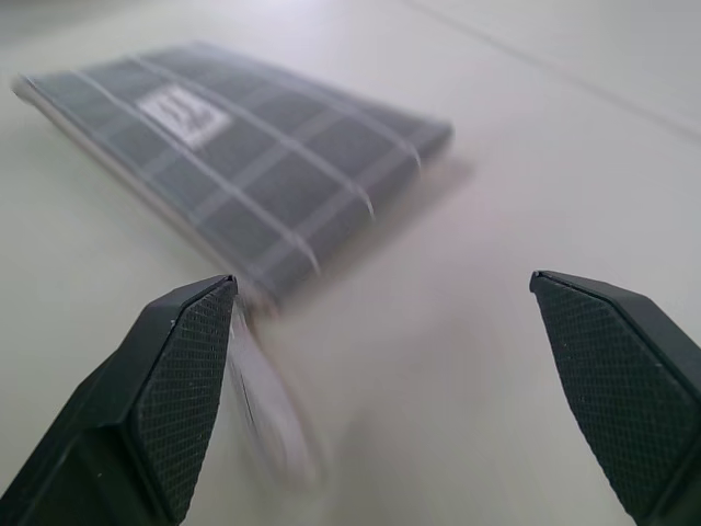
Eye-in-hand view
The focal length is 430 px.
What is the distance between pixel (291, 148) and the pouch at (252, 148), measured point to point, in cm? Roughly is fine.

2 centimeters

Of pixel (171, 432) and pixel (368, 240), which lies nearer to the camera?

Pixel (171, 432)

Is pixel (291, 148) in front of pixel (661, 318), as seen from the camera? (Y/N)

N

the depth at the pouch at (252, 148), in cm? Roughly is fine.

20 centimeters

